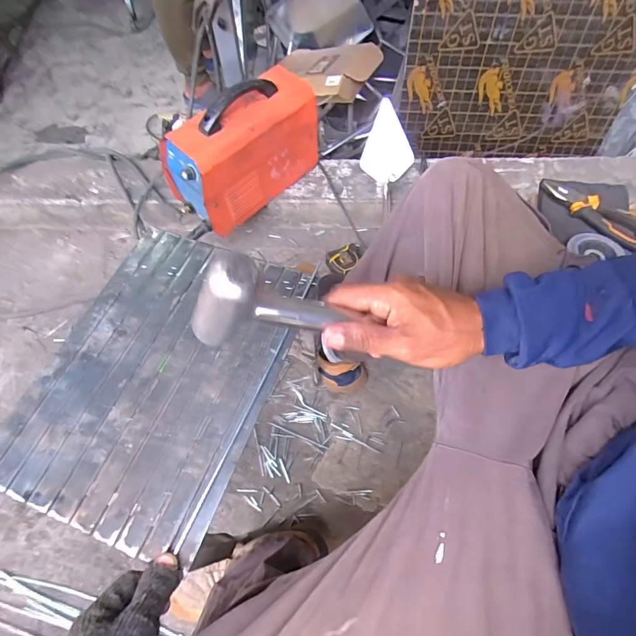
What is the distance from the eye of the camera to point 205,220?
0.897m

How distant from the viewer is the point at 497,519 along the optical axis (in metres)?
0.321

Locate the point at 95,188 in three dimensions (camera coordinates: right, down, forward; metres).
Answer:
(-0.552, -0.321, 0.986)

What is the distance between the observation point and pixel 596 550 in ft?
0.904

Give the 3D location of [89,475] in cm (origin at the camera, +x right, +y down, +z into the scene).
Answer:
(-23.0, 15.9, 40.0)

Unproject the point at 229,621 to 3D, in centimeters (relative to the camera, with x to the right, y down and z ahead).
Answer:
(-7.0, 23.9, 31.2)

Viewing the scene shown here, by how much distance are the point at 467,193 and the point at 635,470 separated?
0.306m

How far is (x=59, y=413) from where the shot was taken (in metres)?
0.428

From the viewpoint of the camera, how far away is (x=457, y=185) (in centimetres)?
45.3

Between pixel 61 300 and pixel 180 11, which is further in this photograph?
pixel 180 11

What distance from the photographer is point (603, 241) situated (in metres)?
0.610

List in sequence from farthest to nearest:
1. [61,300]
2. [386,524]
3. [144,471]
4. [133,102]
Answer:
1. [133,102]
2. [61,300]
3. [144,471]
4. [386,524]

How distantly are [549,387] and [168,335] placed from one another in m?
0.408

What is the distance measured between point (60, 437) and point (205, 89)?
5.412ft

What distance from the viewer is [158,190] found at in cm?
95.3

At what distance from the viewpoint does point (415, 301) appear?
305mm

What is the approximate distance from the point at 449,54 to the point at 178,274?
0.830m

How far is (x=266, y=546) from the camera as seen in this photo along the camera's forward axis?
1.918ft

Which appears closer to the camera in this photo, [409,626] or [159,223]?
[409,626]

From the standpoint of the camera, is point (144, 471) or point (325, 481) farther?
point (325, 481)

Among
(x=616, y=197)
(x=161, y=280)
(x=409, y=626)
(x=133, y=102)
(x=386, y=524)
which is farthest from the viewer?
(x=133, y=102)

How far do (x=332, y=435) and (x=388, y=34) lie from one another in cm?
146.5

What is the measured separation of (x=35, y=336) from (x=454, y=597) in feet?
3.200
